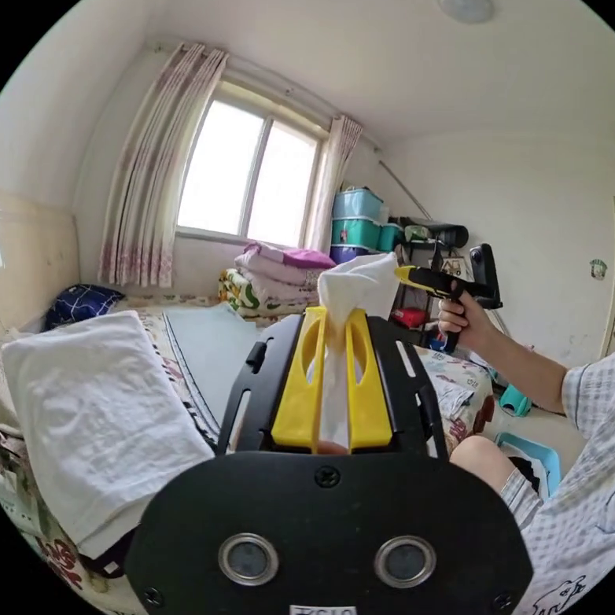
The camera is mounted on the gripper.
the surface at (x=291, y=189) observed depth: 2.57 meters.
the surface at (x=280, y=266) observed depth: 1.68 meters.
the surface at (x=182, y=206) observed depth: 1.90 meters.
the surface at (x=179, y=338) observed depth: 1.10 meters.
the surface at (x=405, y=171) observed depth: 2.57 meters.
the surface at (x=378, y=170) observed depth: 2.91 meters.
